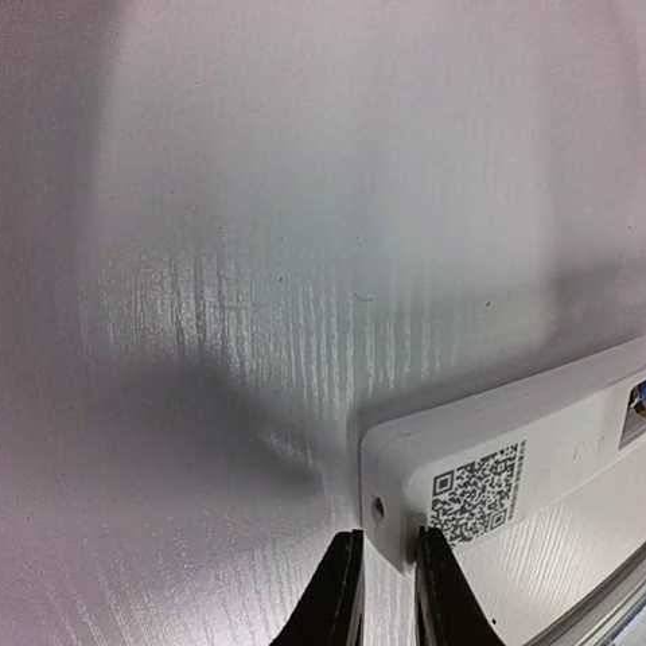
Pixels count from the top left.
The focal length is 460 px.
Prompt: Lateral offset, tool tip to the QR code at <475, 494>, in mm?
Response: right by 20 millimetres

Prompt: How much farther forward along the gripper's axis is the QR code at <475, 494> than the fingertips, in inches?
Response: 0.4 inches

